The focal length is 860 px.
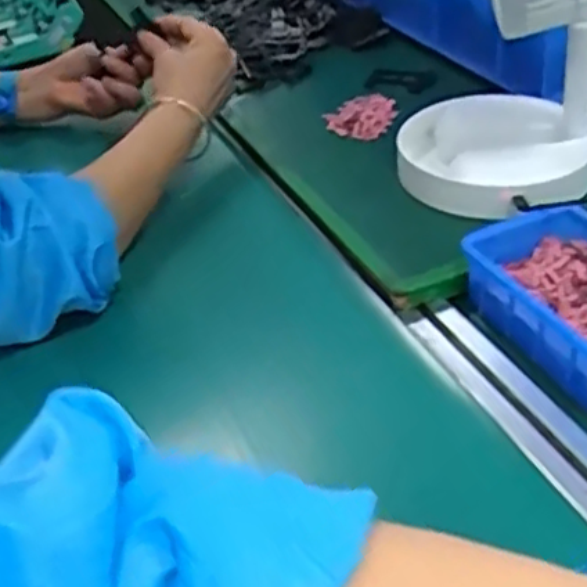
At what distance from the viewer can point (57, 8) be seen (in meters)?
0.900

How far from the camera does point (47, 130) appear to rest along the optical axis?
86.9 centimetres

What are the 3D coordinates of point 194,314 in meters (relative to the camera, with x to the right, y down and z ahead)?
(-0.085, 0.018, 0.739)

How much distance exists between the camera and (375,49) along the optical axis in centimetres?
88.0

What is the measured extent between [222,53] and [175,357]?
264 mm

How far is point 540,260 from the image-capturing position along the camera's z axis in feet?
1.968

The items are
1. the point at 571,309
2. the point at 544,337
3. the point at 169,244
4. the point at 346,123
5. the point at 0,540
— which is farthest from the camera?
the point at 346,123

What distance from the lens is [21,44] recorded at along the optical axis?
98.6 centimetres

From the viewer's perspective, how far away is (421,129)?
0.730 metres

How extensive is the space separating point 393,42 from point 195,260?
339 mm

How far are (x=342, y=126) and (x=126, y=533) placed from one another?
602 mm

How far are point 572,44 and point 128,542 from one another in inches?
21.20

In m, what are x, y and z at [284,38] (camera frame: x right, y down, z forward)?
(-0.010, -0.270, 0.895)

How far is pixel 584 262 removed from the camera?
0.593 metres

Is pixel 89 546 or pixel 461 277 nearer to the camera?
pixel 89 546

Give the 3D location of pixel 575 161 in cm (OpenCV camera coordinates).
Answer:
(21.2, -10.0, 65.3)

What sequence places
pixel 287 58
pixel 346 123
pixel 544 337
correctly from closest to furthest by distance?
1. pixel 544 337
2. pixel 346 123
3. pixel 287 58

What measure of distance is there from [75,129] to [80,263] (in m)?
0.311

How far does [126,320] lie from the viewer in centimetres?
66.5

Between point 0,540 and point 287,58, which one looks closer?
point 0,540

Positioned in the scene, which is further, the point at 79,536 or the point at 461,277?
the point at 461,277

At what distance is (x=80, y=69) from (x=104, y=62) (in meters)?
0.067

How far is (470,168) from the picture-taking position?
67.2 centimetres
